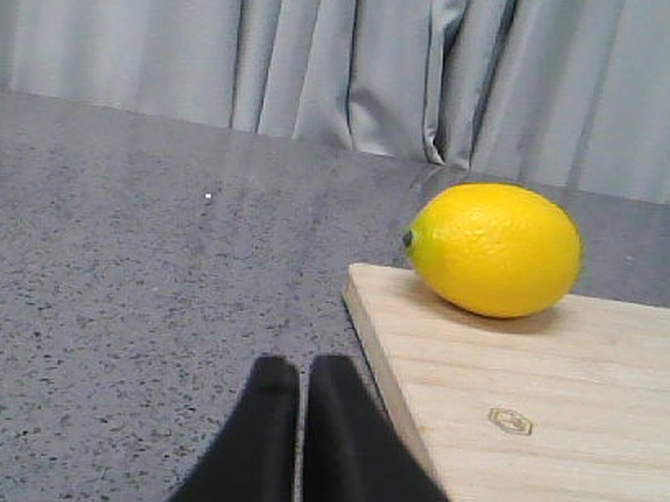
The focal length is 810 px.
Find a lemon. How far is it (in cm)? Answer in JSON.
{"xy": [496, 249], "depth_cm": 36.9}
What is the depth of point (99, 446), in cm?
27.7
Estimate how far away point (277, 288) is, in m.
0.428
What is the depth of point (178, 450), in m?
0.283
